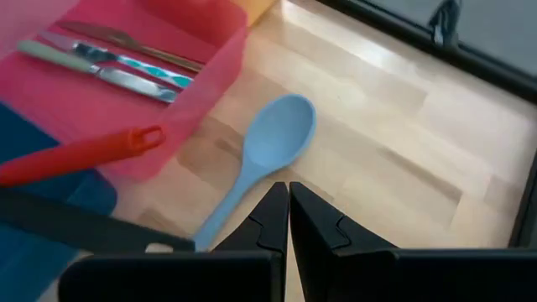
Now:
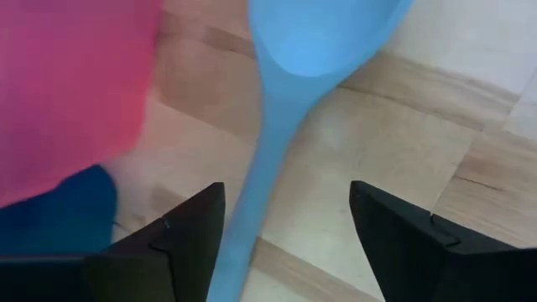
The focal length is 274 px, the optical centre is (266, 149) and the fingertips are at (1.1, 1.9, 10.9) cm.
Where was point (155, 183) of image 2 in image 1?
[150, 203]
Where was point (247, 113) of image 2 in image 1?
[225, 178]
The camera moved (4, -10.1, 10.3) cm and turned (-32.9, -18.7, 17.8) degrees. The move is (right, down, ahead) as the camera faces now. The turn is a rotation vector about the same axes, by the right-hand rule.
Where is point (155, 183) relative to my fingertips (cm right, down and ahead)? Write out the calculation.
In image 1: (150, 203)
Lens distortion: small
Without the rotation = (150, 203) rotated by (32.9, 18.7, -17.8) degrees = (241, 62)
Shift in y = 62 − 183 = -121 px
Pixels from centre = 62 − 149 = -87 px
Depth = (focal length × move down − pixels from centre × move ahead) / shift = (274 × (-10.1) − (-87) × 10.3) / (-121) = (-2767.4 − (-896.1)) / (-121) = -1871.3 / (-121) = 15.5 cm
Right of the camera = (x − centre x) × depth / focal length = (155 − 266) × 15.5 / 274 = -6.3 cm
Down from the camera = (y − centre y) × depth / focal length = (183 − 149) × 15.5 / 274 = 1.9 cm
Offset = (right, down, depth) − fingertips = (-6.3, 1.9, 15.5) − (1.1, 1.9, 10.9) = (-7.4, 0.0, 4.6) cm
If I closed now, would that point be between the fingertips? no
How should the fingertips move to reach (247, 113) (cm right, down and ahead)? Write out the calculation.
In image 1: (225, 178)
Lens distortion: small
Without the rotation = (225, 178) rotated by (32.9, 18.7, -17.8) degrees = (302, 9)
Shift in y = 9 − 113 = -104 px
Pixels from centre = 9 − 149 = -140 px
Depth = (focal length × move down − pixels from centre × move ahead) / shift = (274 × (-10.1) − (-140) × 10.3) / (-104) = (-2767.4 − (-1442)) / (-104) = -1325.4 / (-104) = 12.7 cm
Right of the camera = (x − centre x) × depth / focal length = (247 − 266) × 12.7 / 274 = -0.9 cm
Down from the camera = (y − centre y) × depth / focal length = (113 − 149) × 12.7 / 274 = -1.7 cm
Offset = (right, down, depth) − fingertips = (-0.9, -1.7, 12.7) − (1.1, 1.9, 10.9) = (-2.0, -3.6, 1.8) cm
If I closed now, would that point be between the fingertips? no
